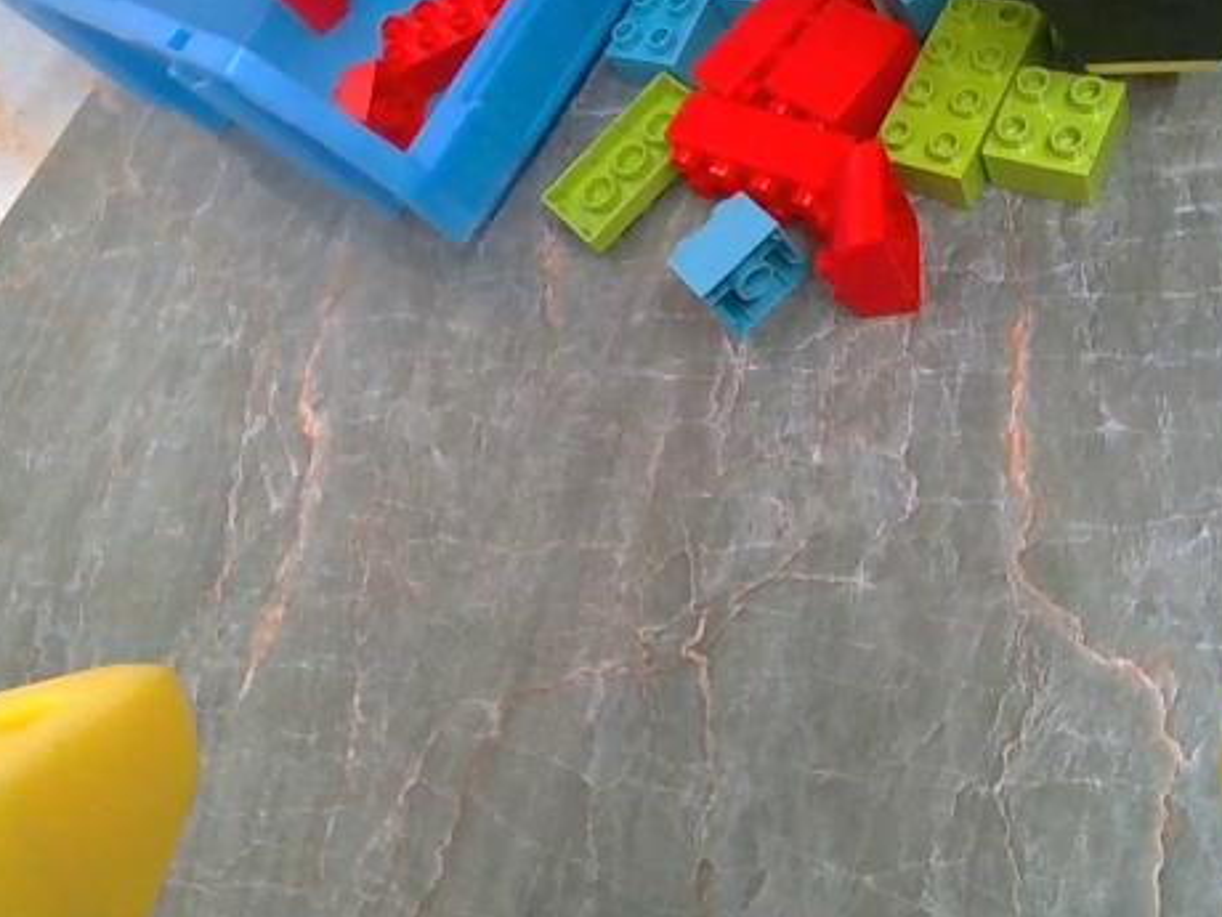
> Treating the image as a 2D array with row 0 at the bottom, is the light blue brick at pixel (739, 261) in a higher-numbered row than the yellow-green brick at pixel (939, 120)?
No
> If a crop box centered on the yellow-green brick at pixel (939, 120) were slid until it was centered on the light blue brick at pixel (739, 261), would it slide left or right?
Left
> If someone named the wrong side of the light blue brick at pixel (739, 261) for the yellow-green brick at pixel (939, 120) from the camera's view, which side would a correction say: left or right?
Right
